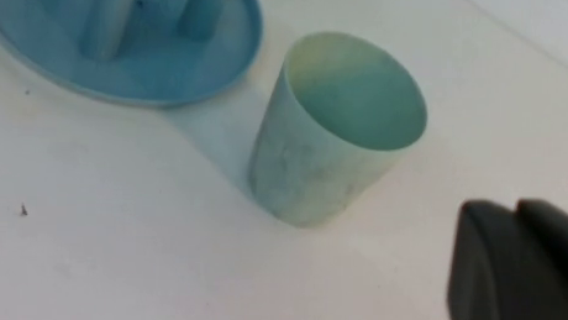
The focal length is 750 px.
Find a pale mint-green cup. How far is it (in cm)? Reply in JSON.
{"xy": [347, 109], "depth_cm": 41.6}
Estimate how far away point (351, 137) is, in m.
0.420
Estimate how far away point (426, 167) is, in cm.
47.4
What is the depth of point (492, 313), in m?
0.095
